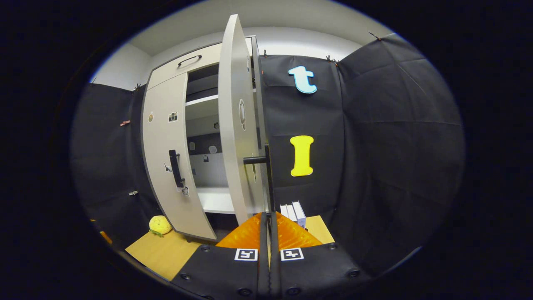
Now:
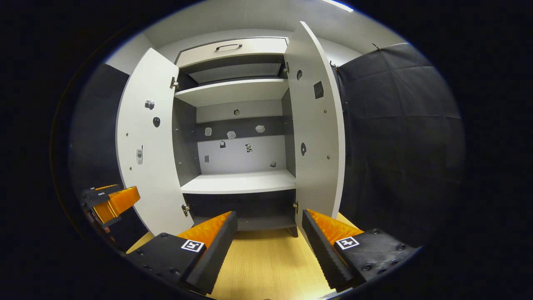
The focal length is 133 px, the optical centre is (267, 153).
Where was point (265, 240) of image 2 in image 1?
hidden
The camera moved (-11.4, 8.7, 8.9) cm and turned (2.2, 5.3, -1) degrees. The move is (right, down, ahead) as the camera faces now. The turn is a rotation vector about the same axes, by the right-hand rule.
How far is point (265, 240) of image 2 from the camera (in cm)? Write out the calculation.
Match in image 1: hidden, so can't triangulate
Depth ~ 40.3 cm
